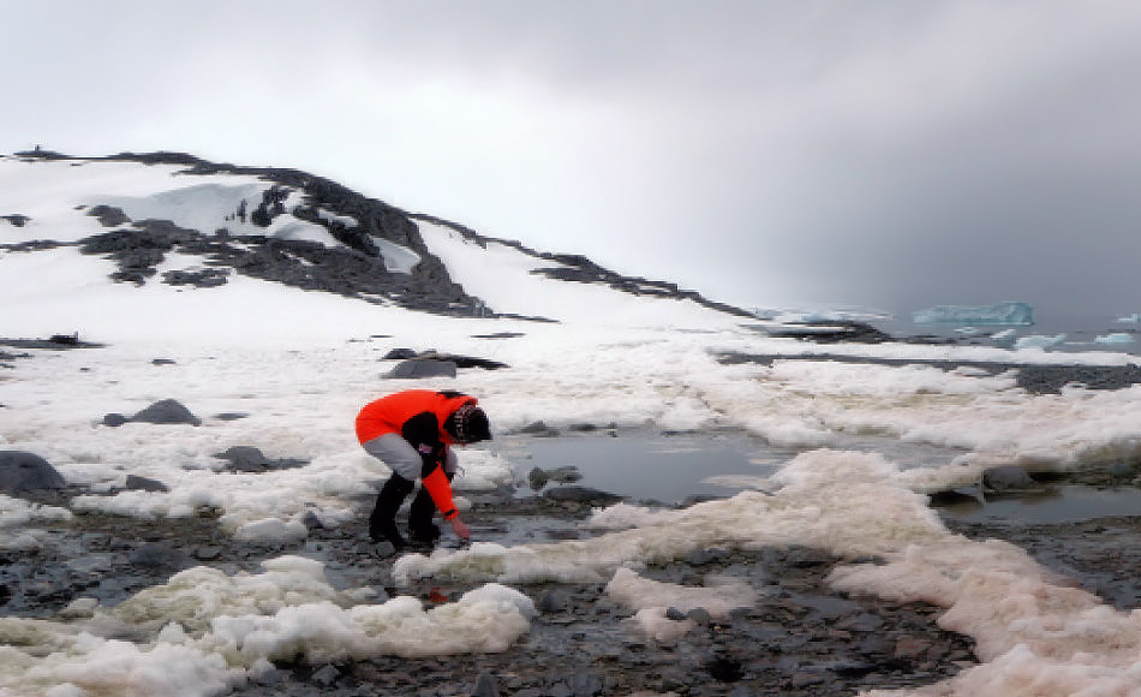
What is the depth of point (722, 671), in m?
5.164
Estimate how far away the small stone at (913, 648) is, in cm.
540.2
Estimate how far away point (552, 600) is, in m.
6.363
